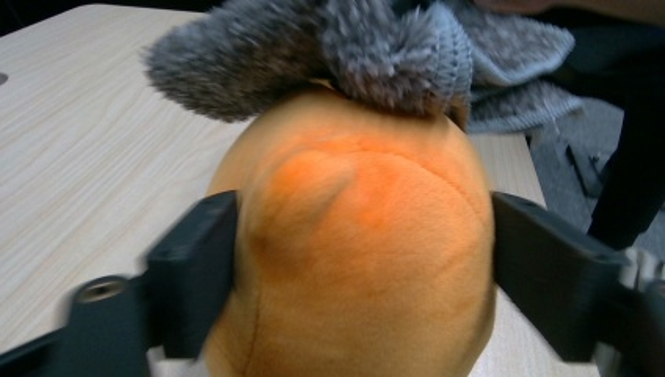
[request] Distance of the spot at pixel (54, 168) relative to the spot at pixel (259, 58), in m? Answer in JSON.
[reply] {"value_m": 0.234}
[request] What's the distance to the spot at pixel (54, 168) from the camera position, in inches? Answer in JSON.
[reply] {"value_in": 9.7}
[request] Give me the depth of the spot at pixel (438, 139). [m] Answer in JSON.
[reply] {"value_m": 0.078}
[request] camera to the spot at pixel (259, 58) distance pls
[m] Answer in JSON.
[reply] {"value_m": 0.100}
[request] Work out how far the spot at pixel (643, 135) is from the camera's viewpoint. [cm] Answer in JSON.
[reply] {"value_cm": 37.0}
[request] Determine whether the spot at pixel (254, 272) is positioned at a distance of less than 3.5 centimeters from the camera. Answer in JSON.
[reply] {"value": false}
